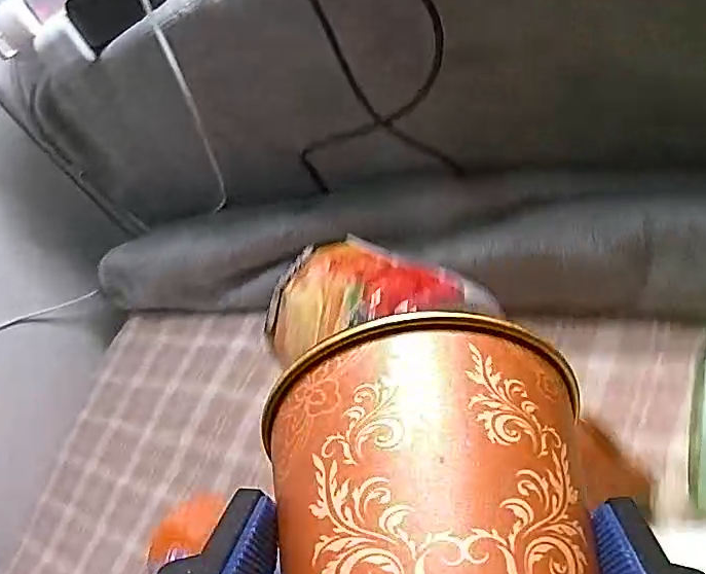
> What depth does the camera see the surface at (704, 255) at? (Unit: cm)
It's 23.0 centimetres away.
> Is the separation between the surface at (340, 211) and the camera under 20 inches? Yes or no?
yes
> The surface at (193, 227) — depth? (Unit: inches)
Close to 18.0 inches.
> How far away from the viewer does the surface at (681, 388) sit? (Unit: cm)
Roughly 24.1 centimetres from the viewpoint.
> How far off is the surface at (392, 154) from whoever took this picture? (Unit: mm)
It's roughly 337 millimetres from the lens.
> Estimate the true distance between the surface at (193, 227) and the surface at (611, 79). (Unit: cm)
I'd say 31.5 centimetres.
